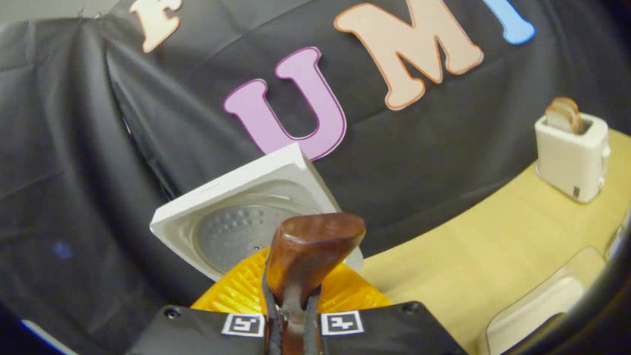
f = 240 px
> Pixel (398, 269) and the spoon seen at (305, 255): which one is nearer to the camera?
the spoon seen at (305, 255)
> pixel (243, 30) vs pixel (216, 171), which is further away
pixel (216, 171)
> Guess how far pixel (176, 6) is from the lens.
about 394 millimetres
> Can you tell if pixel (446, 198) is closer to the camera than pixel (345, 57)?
no
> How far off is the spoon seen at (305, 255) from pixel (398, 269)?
about 498 millimetres
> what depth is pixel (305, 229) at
about 75 millimetres
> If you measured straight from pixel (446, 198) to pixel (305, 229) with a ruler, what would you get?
about 658 millimetres
